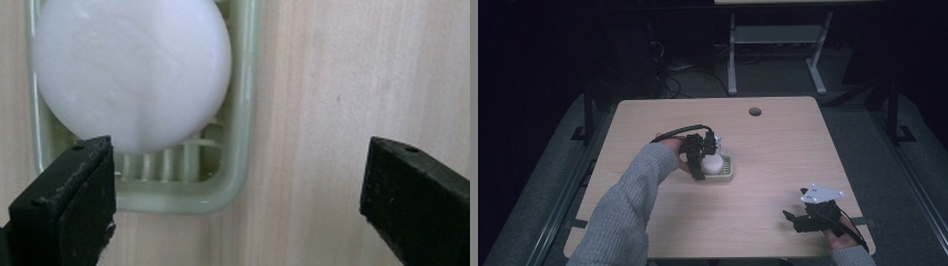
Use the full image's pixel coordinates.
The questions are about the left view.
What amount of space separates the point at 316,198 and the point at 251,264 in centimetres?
4.7

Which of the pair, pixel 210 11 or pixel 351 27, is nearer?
pixel 210 11

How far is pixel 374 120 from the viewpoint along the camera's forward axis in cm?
17.3

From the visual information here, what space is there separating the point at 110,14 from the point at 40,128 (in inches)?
2.24

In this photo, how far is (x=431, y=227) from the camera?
78mm

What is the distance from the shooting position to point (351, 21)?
16.4cm

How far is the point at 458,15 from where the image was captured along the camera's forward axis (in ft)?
0.546

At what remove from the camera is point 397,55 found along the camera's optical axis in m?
0.168

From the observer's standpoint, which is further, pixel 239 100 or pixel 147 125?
pixel 239 100

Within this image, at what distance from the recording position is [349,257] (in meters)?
0.186

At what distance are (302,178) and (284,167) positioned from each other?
11 millimetres

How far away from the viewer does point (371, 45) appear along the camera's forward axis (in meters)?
0.167

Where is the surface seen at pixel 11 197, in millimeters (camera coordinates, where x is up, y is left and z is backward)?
(-32, 112, -171)

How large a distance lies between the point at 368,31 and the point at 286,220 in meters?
0.096

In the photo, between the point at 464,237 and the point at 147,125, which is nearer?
the point at 464,237

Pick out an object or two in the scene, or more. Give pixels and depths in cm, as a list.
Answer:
- round white soap bar [134, 52]: 11.0 cm
- pale green slotted soap dish [235, 161]: 14.0 cm

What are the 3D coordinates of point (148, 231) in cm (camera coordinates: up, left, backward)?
(-5.0, 4.4, -17.8)

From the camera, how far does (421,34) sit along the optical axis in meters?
0.167
